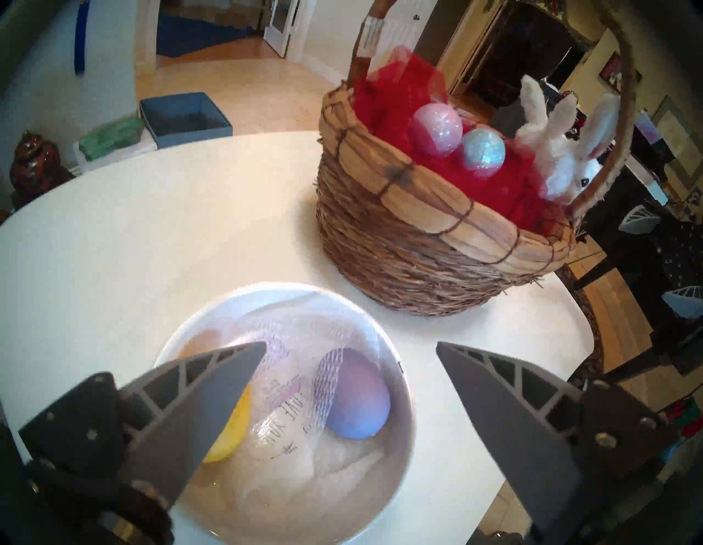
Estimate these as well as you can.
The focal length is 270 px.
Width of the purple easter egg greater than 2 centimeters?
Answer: yes
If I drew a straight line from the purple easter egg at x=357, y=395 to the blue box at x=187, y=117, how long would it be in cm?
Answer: 158.1
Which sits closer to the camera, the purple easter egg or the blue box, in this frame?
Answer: purple easter egg
